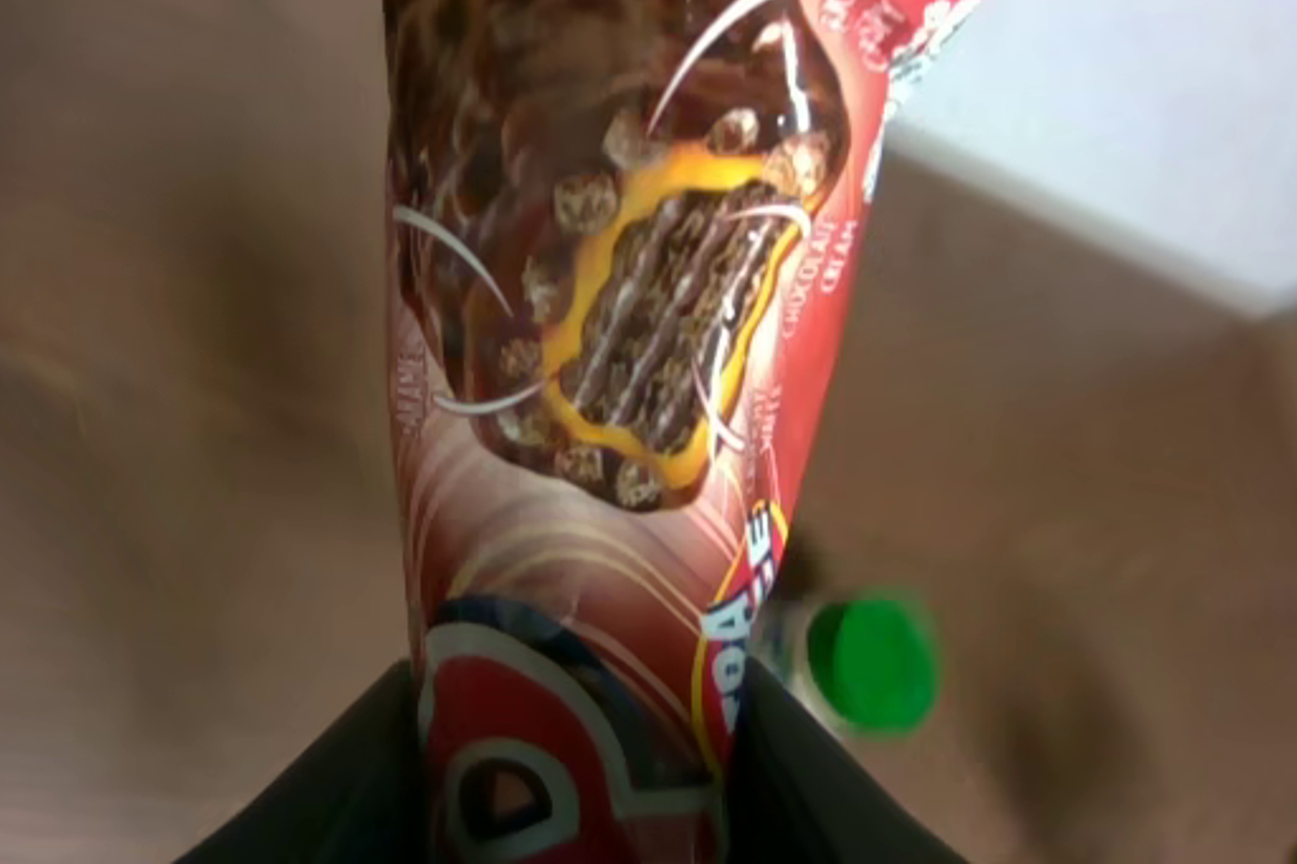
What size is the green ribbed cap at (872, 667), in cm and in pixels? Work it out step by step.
Actual span ≈ 6.1 cm
Edges: (872, 599), (872, 733)
Span in the image = 733 − 599 = 134 px
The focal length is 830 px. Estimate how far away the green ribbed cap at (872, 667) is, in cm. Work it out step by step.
Distance = focal length × actual span / span in the image = 830 × 6.1 / 134 = 37.8 cm
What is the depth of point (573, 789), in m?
0.068
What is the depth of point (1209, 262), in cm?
84.6
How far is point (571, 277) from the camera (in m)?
0.067
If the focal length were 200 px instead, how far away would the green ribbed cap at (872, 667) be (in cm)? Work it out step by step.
Distance = focal length × actual span / span in the image = 200 × 6.1 / 134 = 9.1 cm
